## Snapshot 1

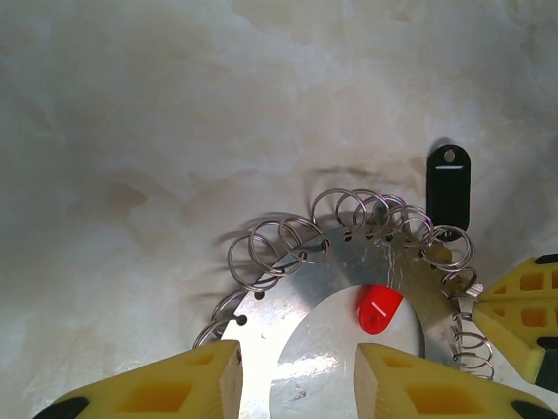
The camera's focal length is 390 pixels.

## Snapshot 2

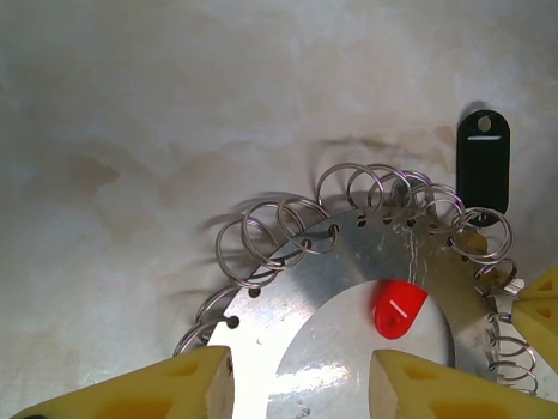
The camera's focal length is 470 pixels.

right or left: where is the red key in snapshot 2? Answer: Right.
